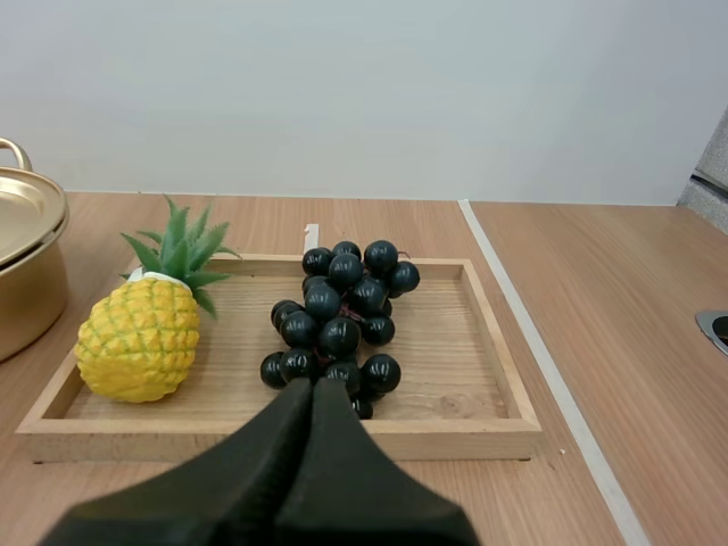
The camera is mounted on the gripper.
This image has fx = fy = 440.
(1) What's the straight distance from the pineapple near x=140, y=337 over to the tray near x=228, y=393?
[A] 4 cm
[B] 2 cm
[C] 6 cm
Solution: [C] 6 cm
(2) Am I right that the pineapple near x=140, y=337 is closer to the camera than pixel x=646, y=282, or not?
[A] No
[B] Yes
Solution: [B] Yes
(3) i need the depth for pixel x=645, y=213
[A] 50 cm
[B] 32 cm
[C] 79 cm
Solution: [A] 50 cm
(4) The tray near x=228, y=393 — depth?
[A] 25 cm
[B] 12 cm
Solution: [A] 25 cm
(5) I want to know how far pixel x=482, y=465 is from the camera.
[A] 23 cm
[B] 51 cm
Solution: [A] 23 cm
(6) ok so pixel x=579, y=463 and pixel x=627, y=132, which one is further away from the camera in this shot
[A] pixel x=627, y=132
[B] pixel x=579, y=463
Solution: [A] pixel x=627, y=132
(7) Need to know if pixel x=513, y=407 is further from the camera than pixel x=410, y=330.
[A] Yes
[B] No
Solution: [B] No
